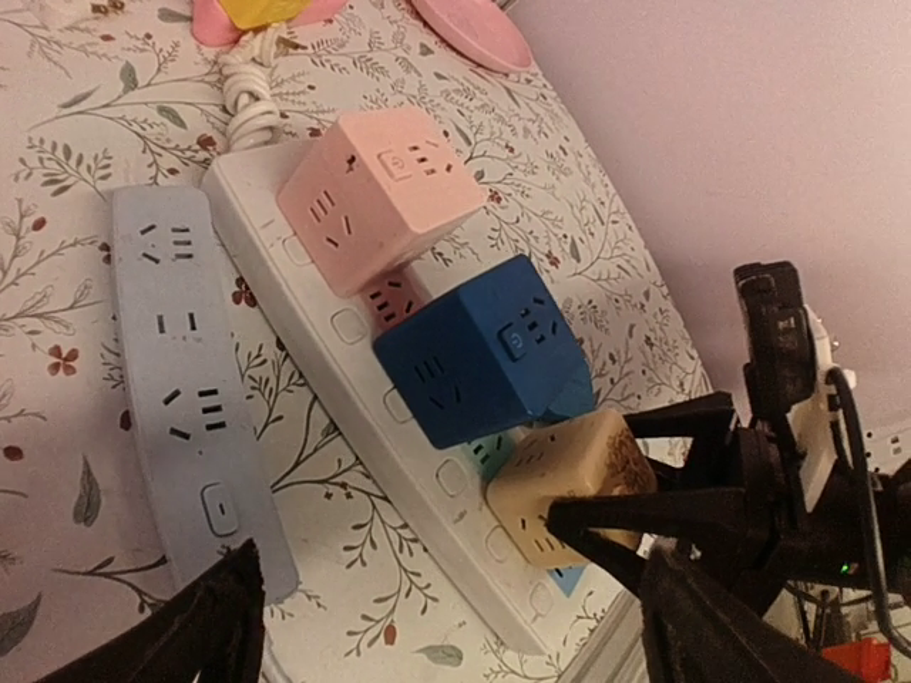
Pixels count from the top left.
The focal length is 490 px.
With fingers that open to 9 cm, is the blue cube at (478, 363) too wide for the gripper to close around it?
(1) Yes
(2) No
2
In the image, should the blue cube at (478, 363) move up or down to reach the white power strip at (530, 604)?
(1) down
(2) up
1
